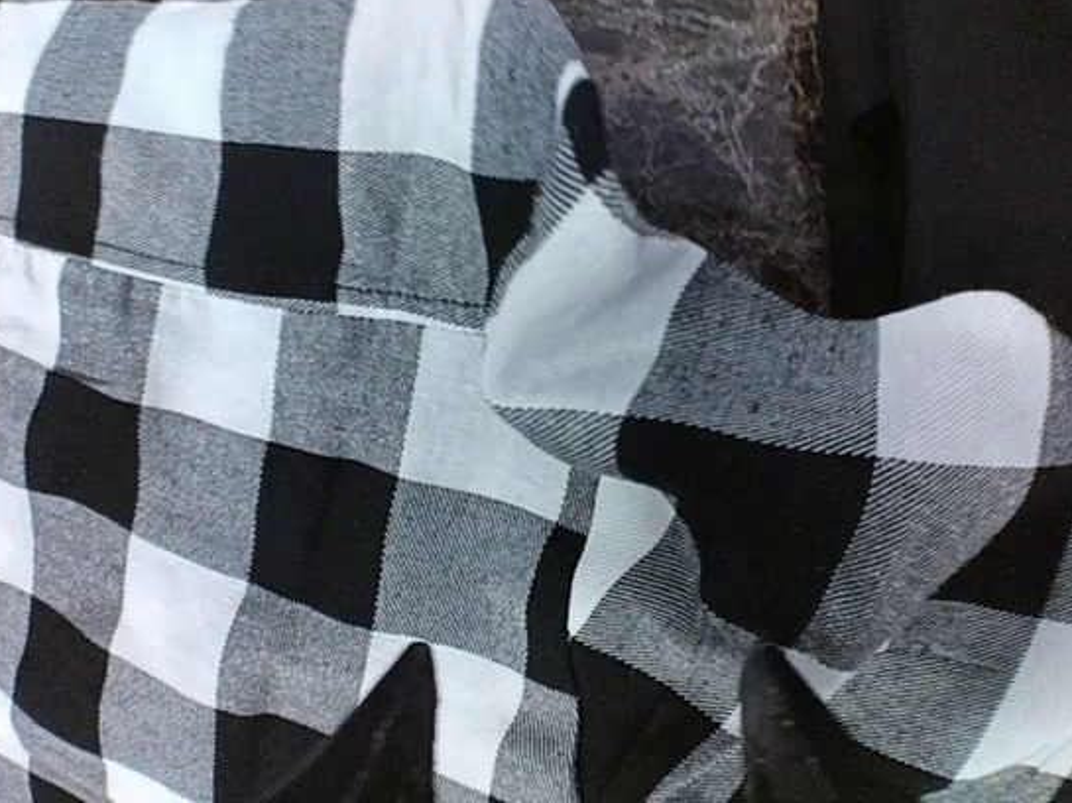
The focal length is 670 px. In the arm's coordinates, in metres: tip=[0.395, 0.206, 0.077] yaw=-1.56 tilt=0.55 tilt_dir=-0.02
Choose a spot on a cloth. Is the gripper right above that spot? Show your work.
Cloth: at (355, 378)
Where the gripper would land: (587, 595)
Gap right in the picture ≈ -0.055 m
Gap up in the picture ≈ 0.047 m
Picture right, in the arm's axes = (cos(yaw), sin(yaw)) = (cos(-1.56), sin(-1.56)) = (0.011, -1.000)
Picture up, in the arm's axes = (-sin(yaw), cos(yaw)) = (1.000, 0.011)
Move = gap right × picture right + gap up × picture up = -0.055 × (0.011, -1.000) + 0.047 × (1.000, 0.011) = (0.046, 0.056) m
New position = tip + move = (0.395, 0.206) + (0.046, 0.056) = (0.441, 0.262) m
Length of the move = √(0.046² + 0.056²) = 0.072 m
Lined up (within 0.02 m)? 0.072 ≥ 0.02, so no
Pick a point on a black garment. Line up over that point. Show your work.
Black garment: at (1027, 46)
Where the gripper would land: (587, 595)
Gap right in the picture ≈ 0.103 m
Gap up in the picture ≈ 0.121 m
Picture right, in the arm's axes = (cos(yaw), sin(yaw)) = (cos(-1.56), sin(-1.56)) = (0.011, -1.000)
Picture up, in the arm's axes = (-sin(yaw), cos(yaw)) = (1.000, 0.011)
Move = gap right × picture right + gap up × picture up = 0.103 × (0.011, -1.000) + 0.121 × (1.000, 0.011) = (0.122, -0.102) m
New position = tip + move = (0.395, 0.206) + (0.122, -0.102) = (0.517, 0.104) m
Length of the move = √(0.122² + (-0.102)²) = 0.159 m
Lined up to begin with (within 0.02 m)? 0.159 ≥ 0.02, so no
